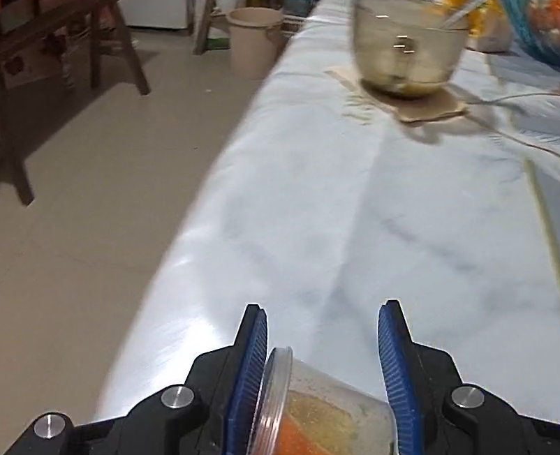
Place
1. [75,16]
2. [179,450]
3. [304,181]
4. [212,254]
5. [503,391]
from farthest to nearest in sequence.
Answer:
[75,16] > [304,181] > [212,254] > [503,391] > [179,450]

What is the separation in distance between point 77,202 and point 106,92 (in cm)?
74.8

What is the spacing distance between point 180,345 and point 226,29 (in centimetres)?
220.5

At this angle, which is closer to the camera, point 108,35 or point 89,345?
point 89,345

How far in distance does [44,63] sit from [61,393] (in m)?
1.623

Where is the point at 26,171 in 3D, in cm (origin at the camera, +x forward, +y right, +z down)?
(135.9, -92.6, -19.0)

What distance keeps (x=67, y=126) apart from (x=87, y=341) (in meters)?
1.007

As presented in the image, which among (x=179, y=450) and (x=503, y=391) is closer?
(x=179, y=450)

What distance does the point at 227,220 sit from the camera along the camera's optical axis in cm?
23.3

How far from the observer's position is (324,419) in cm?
9.4

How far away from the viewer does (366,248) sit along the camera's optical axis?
0.226 m

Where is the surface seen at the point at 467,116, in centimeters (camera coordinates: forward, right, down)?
(35.0, 16.6, -9.9)

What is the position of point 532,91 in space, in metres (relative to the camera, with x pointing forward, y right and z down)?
(0.412, 0.285, -0.154)

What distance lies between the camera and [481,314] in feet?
0.642

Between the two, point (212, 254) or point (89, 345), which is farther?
point (89, 345)

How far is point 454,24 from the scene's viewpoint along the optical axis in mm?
321

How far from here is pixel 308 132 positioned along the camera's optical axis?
307 mm

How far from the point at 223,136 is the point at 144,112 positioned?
38.1cm

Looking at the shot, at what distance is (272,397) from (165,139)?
154.5 centimetres

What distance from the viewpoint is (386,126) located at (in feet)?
1.062

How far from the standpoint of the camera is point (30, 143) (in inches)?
57.99

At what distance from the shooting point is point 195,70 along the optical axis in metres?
1.970

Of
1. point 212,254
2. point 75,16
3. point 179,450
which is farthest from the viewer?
point 75,16
